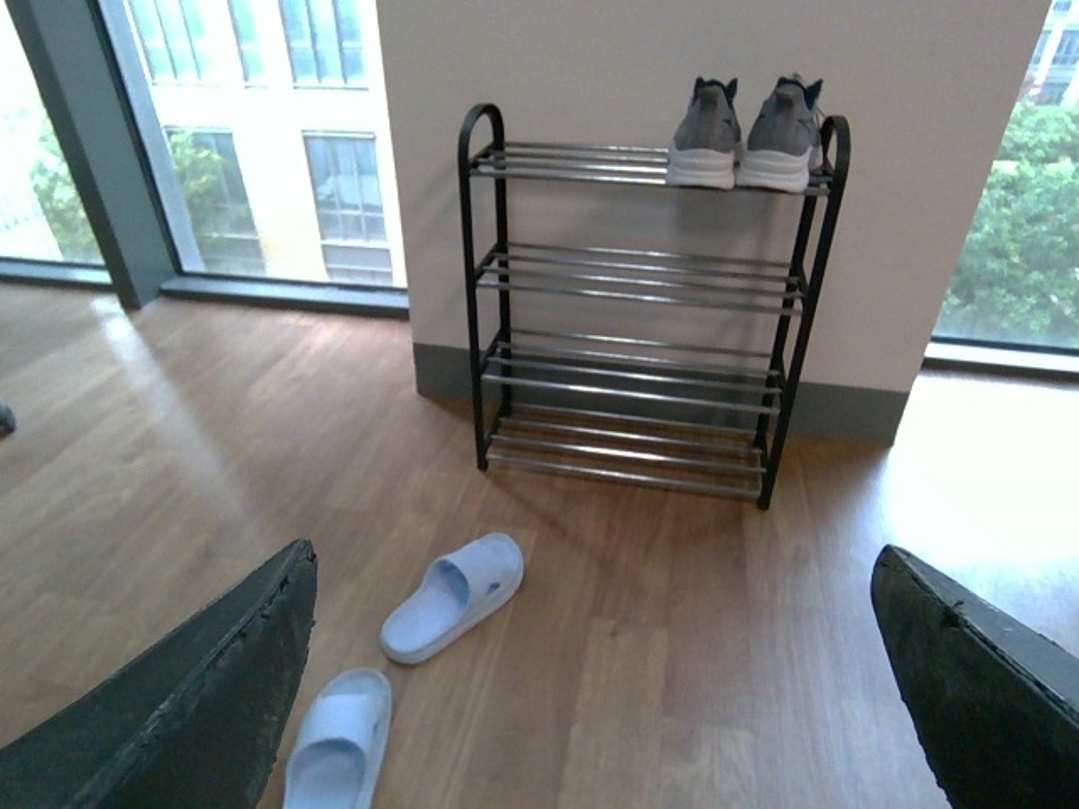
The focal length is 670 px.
### Which image half, left or right, should the arm drop a lid in so it shares a side with the grey sneaker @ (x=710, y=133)?
Right.

### If the camera wanted to lean toward the grey sneaker, which way would it lean, right or left?
Right.

### For someone facing the lens head-on, which arm, left or right, could reach the shoe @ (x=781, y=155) without crossing their body?
Left.

